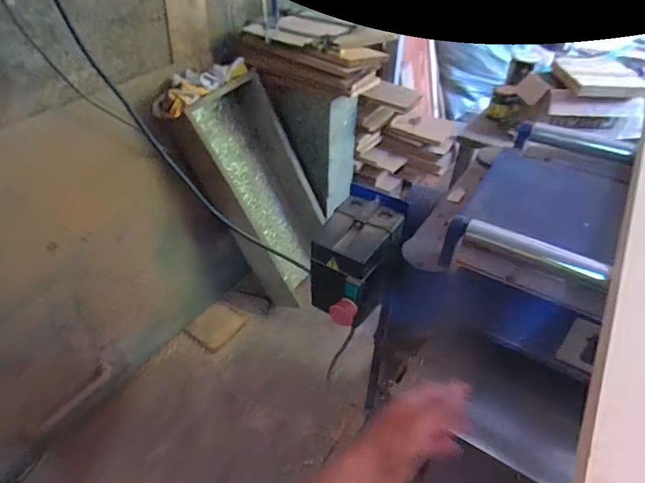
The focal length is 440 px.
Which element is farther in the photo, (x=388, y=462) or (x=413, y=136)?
(x=413, y=136)

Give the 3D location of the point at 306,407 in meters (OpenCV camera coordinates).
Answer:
(-0.058, 0.557, 1.469)

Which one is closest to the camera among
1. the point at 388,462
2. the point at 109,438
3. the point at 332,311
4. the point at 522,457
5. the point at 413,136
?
the point at 388,462

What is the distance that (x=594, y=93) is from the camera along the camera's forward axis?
1.643 m

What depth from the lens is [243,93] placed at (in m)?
1.499

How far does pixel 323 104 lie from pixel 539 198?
930mm

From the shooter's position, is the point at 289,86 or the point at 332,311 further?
the point at 289,86

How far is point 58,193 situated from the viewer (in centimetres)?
128.8

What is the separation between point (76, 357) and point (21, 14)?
98.4 cm

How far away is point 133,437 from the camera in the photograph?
1341 millimetres

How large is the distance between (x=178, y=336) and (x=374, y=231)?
3.939 ft

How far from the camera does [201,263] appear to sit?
5.491ft

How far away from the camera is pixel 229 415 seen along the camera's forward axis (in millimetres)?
1470

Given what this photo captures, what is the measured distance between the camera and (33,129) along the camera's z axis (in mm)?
1105

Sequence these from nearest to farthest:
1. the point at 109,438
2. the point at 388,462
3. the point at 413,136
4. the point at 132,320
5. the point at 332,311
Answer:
1. the point at 388,462
2. the point at 332,311
3. the point at 109,438
4. the point at 132,320
5. the point at 413,136

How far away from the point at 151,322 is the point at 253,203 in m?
0.577

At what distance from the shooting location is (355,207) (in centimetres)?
67.5

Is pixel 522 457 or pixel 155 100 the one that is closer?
pixel 522 457

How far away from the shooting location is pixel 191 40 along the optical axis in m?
1.433

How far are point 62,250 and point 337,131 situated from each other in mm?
1007

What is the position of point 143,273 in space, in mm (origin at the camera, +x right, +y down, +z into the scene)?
(-638, 113, 1514)

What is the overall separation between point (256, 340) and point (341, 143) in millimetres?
812

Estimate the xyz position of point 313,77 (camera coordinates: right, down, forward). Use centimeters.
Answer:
(-3.2, -54.6, 146.8)
